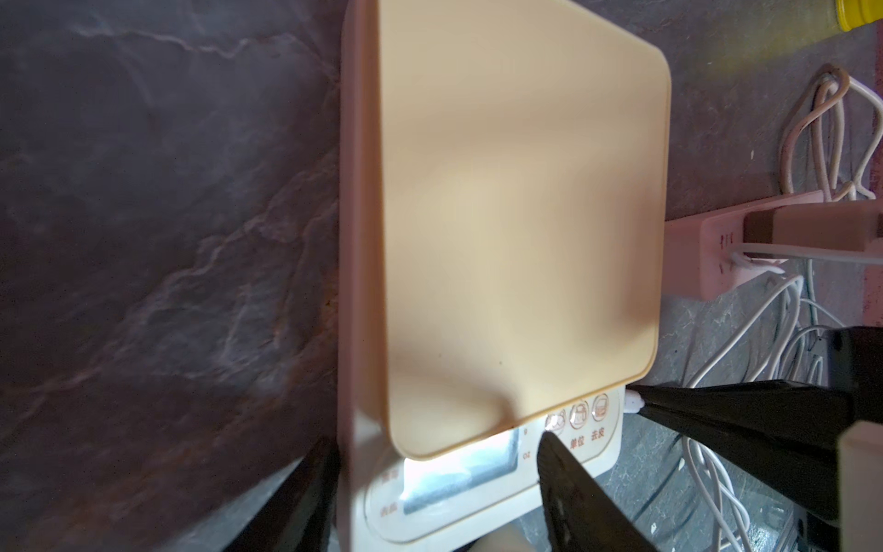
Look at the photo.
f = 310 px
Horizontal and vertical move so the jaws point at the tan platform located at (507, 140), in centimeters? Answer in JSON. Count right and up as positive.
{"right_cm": 2.0, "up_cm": 8.0}
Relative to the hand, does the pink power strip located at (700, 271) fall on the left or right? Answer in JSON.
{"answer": "right"}
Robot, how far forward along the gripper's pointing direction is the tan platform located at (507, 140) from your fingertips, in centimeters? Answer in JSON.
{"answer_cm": 3.2}
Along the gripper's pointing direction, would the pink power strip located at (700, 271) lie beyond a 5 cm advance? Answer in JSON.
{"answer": true}
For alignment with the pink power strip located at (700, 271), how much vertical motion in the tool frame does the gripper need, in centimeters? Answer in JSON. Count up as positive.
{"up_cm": 1.2}
